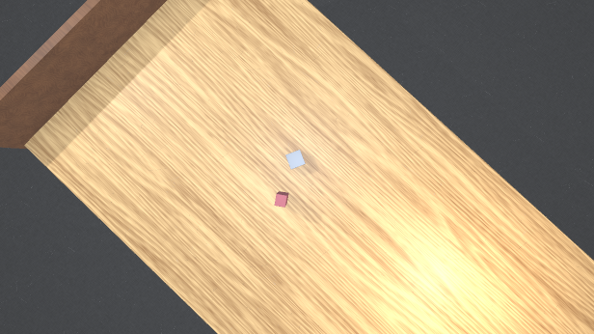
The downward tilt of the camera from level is 88 degrees.
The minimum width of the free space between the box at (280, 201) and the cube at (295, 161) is 59 mm.
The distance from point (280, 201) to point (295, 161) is 109 mm.
